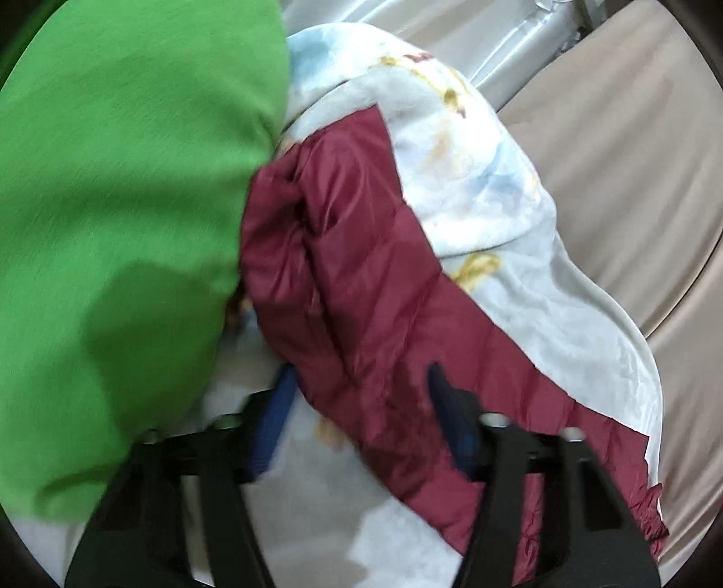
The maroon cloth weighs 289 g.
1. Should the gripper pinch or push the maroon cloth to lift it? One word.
pinch
2. Not the pixel distance, the real one: how far is point (519, 320) from the blanket at (475, 181)? Report lengths in inches.
5.0 in
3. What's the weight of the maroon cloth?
289 g
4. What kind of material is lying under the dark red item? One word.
fabric
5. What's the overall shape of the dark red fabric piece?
long folded strip
